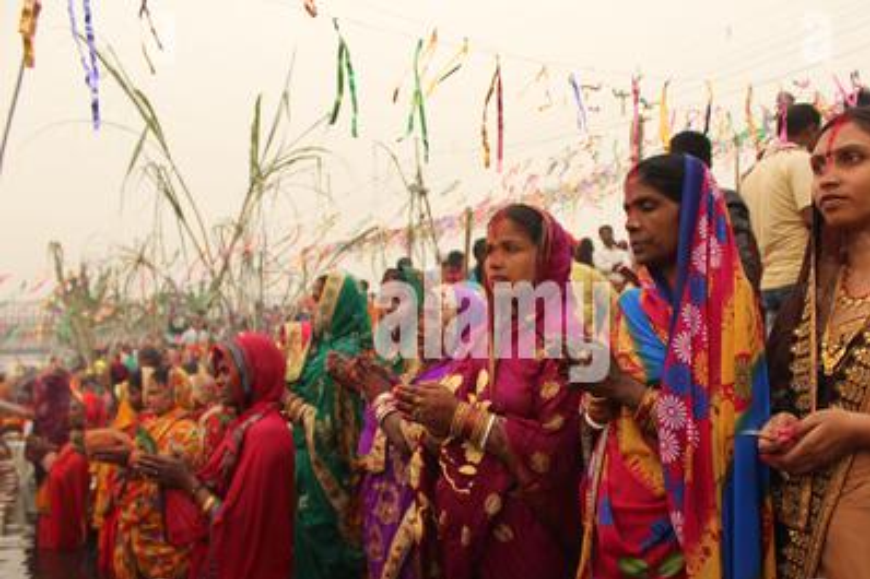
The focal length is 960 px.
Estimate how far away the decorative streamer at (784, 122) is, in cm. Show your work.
Endpoints: (789, 98), (781, 141)
True size: about 21.9 cm
Apparent size = sqrt((789 - 781)^2 + (141 - 98)^2) = 44 px
Depth = focal length * true size / apparent size = 960 * 21.9 / 44 = 477.8 cm
